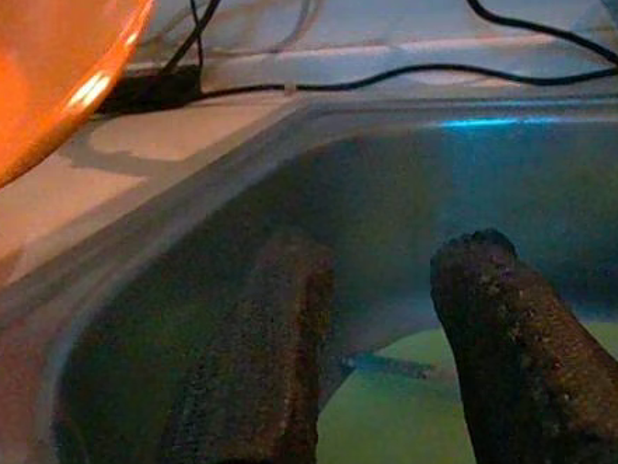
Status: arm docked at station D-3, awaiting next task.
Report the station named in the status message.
D-3
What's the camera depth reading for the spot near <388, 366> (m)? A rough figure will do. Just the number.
0.38
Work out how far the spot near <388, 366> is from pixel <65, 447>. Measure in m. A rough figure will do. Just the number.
0.26
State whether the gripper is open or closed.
Open
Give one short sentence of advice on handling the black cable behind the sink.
Keep the cable away from water and avoid snagging it.
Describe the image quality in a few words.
Dim, grainy and slightly blurry
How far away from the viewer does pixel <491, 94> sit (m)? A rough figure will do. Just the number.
0.42
